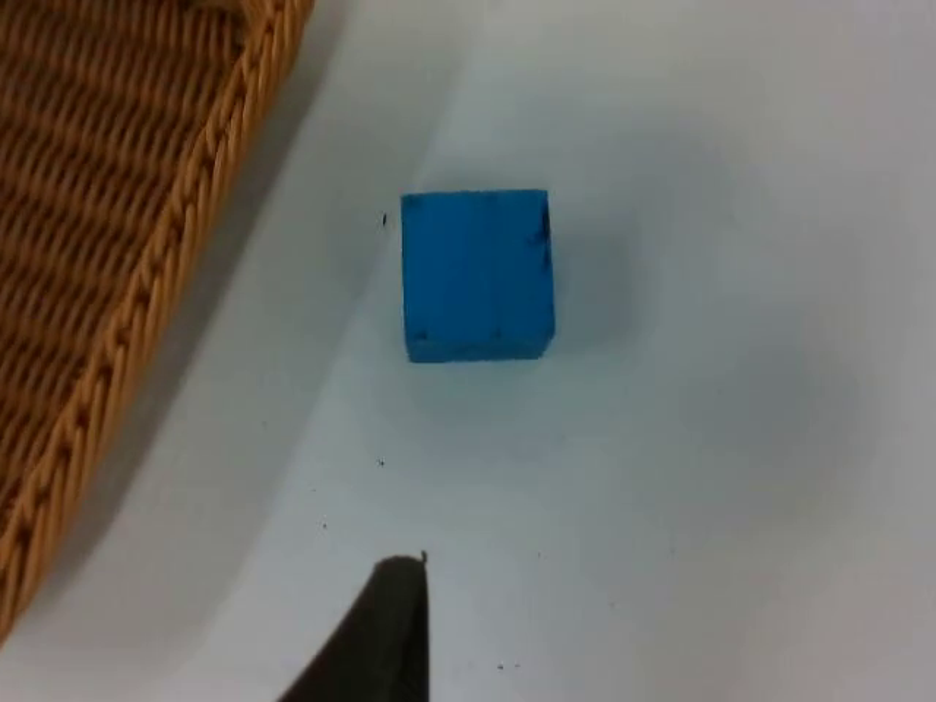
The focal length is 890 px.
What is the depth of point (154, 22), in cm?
34.3
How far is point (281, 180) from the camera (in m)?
0.344
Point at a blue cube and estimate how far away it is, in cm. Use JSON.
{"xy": [476, 247], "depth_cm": 28.9}
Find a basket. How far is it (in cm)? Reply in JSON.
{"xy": [135, 101], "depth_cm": 33.8}
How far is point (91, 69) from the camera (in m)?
0.340
